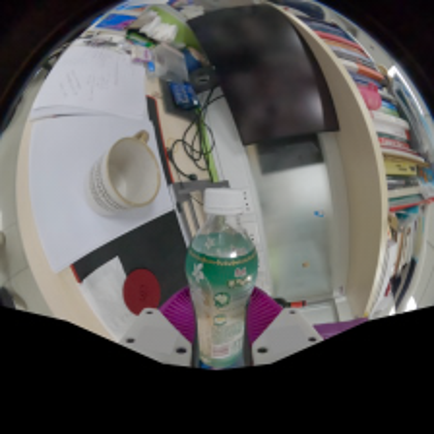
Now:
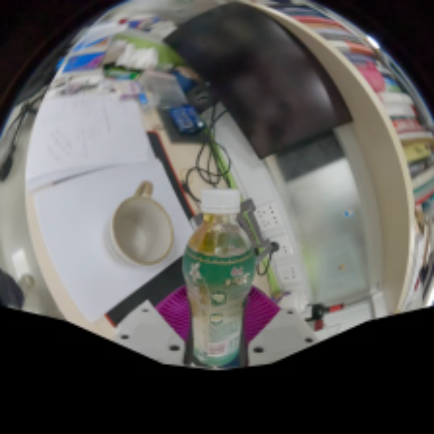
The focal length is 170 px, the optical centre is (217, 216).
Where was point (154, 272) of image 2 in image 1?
[127, 227]
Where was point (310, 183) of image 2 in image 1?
[286, 178]
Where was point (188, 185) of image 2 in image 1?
[173, 153]
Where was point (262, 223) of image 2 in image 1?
hidden
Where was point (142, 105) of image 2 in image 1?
[148, 72]
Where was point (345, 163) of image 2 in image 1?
[323, 167]
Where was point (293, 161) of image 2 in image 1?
[274, 155]
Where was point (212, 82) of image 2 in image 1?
[216, 67]
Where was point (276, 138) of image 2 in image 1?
[263, 130]
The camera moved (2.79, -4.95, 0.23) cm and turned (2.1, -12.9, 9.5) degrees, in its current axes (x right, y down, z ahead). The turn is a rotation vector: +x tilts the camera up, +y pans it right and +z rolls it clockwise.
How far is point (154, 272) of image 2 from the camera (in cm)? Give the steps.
In image 1: (127, 227)
Lens distortion: too large to triangulate
Estimated depth ≈ 26.3 cm
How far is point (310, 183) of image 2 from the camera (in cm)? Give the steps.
In image 1: (286, 178)
Lens distortion: too large to triangulate
Estimated depth ≈ 45.7 cm
